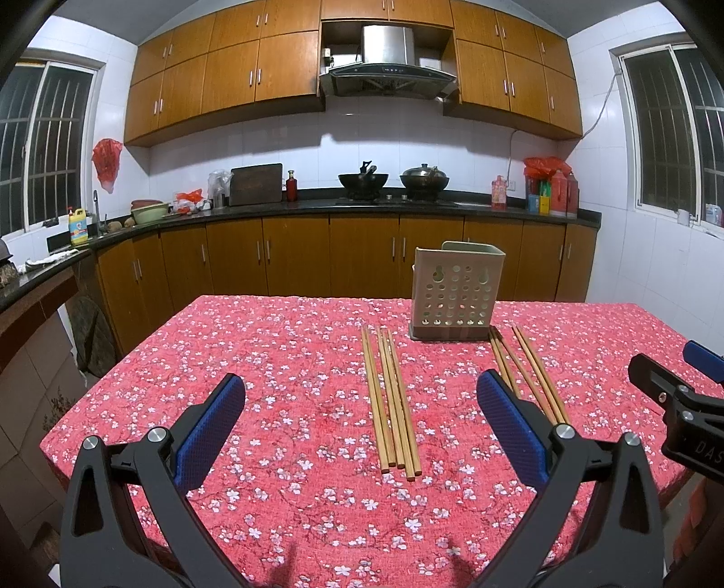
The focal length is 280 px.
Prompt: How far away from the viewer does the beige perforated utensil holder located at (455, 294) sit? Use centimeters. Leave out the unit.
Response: 39.1

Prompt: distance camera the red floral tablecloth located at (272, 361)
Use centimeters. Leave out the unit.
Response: 36.3

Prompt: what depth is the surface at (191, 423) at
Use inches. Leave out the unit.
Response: 2.9

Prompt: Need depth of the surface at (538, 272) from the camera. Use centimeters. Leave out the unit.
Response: 159.1

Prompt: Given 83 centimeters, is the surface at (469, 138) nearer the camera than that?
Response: no

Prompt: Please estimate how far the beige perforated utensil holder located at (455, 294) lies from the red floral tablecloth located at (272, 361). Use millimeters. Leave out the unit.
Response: 277

